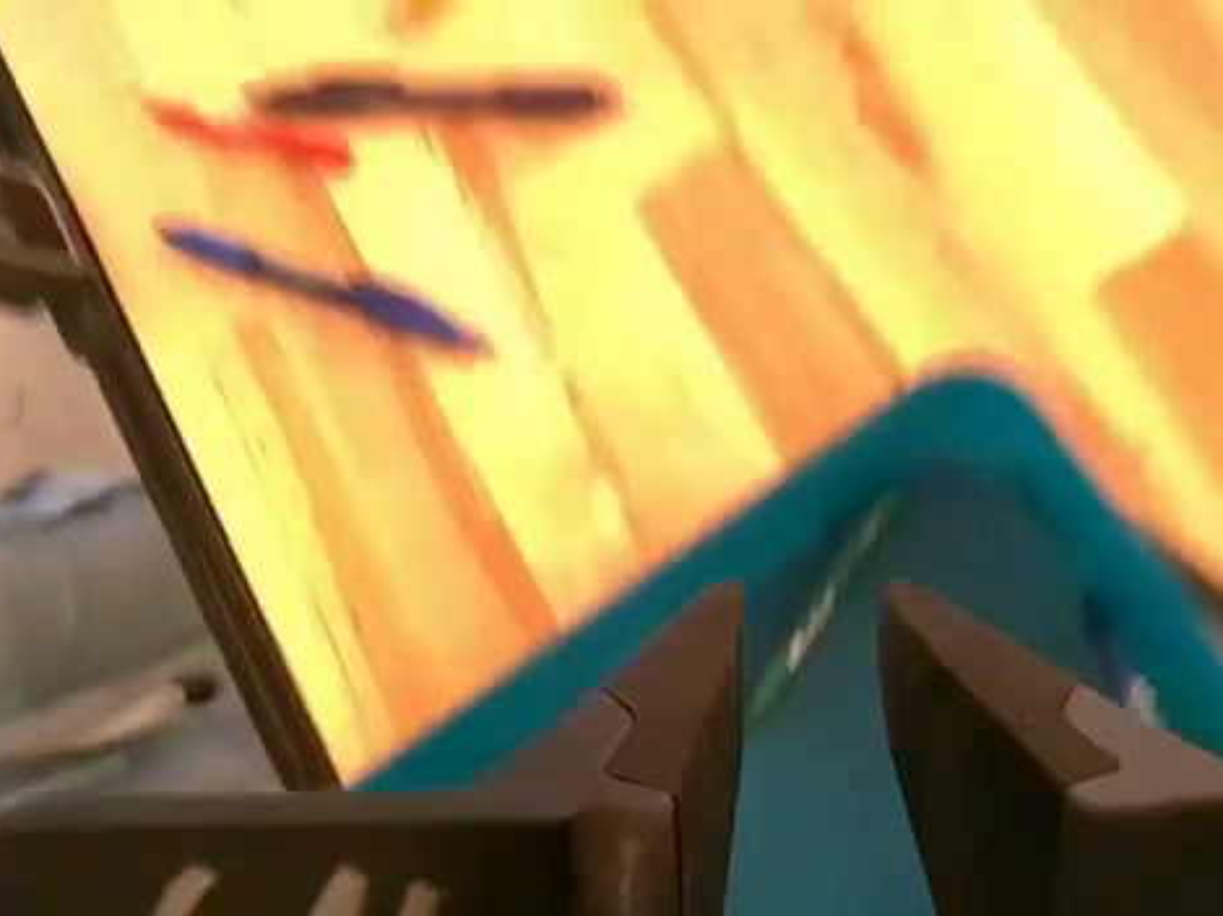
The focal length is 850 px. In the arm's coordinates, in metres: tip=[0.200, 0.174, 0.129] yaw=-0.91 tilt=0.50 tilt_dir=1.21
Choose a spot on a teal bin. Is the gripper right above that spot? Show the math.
Teal bin: at (984, 467)
Where the gripper would land: (910, 565)
Error right in the image: about 0.021 m
Error up in the image: about 0.028 m
Image right, in the arm's axes = (cos(yaw), sin(yaw)) = (cos(-0.91), sin(-0.91)) = (0.614, -0.790)
Image up, in the arm's axes = (-sin(yaw), cos(yaw)) = (0.790, 0.614)
Move = error right * image right + error up * image up = 0.021 * (0.614, -0.790) + 0.028 * (0.790, 0.614) = (0.035, 0.001) m
Goal = tip + move = (0.200, 0.174) + (0.035, 0.001) = (0.235, 0.175) m
Distance to move = sqrt(0.035^2 + 0.001^2) = 0.035 m
Lined up (within 0.02 m)? 0.035 >= 0.02, so no
